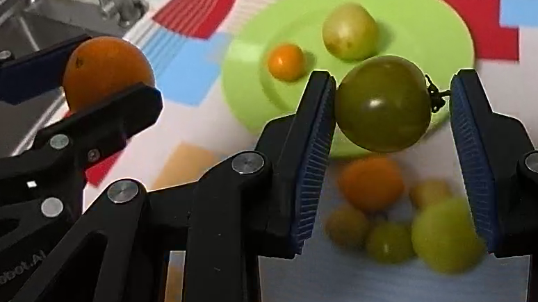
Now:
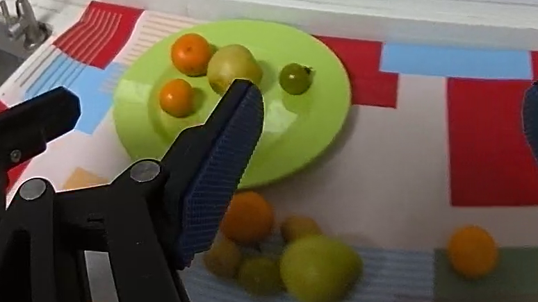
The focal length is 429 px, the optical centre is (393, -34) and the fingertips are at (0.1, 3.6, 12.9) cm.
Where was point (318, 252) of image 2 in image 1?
[449, 217]
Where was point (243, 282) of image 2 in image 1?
[371, 253]
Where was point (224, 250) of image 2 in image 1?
[351, 220]
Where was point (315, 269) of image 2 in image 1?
[447, 235]
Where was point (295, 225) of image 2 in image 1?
[425, 191]
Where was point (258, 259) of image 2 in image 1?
[387, 228]
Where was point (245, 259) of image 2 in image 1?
[373, 229]
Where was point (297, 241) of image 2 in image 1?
[428, 207]
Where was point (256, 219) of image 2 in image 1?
[382, 187]
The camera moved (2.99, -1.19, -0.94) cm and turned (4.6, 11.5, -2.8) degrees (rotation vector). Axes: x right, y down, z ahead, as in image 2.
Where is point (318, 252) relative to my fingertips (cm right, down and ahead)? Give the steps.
Same point in image 1: (449, 217)
Lens distortion: too large to triangulate
Depth: about 20.1 cm
Right of the camera: about -4.2 cm
Down from the camera: about 16.2 cm
Offset = (right, down, depth) - fingertips = (-4.2, 16.2, 20.1) - (0.1, 3.6, 12.9) = (-4.3, 12.6, 7.2) cm
If I closed now, would that point be between the fingertips? no
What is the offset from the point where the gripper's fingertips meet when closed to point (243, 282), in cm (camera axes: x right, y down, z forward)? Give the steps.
Same point in image 1: (371, 253)
Lens distortion: too large to triangulate
Depth: about 19.7 cm
Right of the camera: about -9.1 cm
Down from the camera: about 19.4 cm
Offset = (right, down, depth) - fingertips = (-9.1, 19.4, 19.7) - (0.1, 3.6, 12.9) = (-9.2, 15.8, 6.8) cm
If I closed now, would that point be between the fingertips? no
